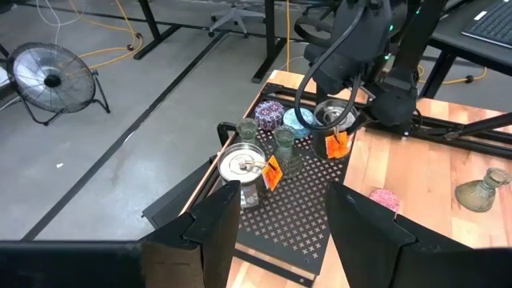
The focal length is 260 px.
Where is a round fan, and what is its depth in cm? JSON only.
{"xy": [54, 79], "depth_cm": 192.2}
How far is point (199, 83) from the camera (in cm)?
232.3
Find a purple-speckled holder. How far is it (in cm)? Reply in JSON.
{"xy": [269, 111], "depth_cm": 54.5}
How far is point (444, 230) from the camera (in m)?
0.534
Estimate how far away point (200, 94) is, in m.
2.226
